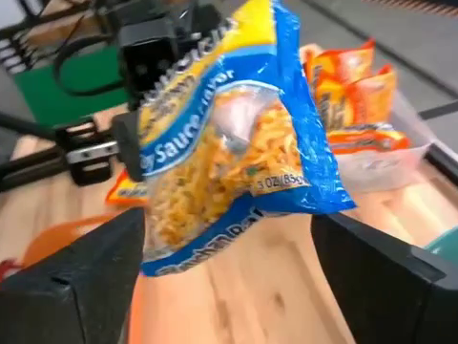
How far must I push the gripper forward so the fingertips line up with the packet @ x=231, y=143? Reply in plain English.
The axial distance from the jaws to the packet @ x=231, y=143 is 2.5cm.
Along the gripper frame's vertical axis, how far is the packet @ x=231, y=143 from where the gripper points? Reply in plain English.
In the tool frame, the vertical correction needed to align with the packet @ x=231, y=143 is 2.1cm up.
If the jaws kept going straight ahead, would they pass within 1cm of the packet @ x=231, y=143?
No
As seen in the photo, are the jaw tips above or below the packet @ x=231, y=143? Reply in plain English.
In the photo, the jaw tips are below the packet @ x=231, y=143.
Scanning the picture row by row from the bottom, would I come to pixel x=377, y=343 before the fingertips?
Yes.
